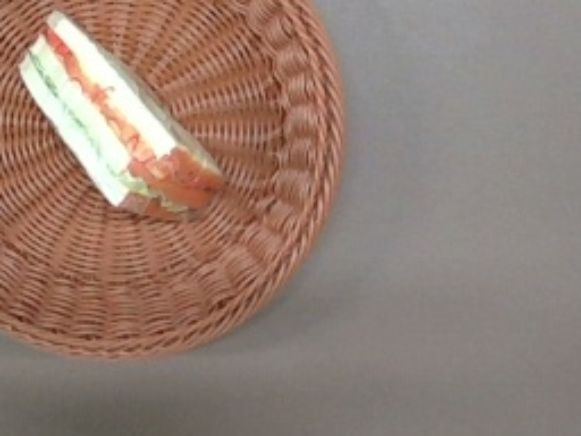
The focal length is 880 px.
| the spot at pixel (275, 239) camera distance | 57.1 cm |
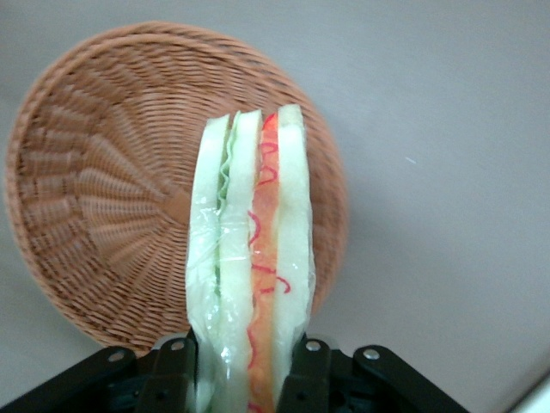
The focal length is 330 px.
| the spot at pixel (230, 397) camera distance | 11.3 cm |
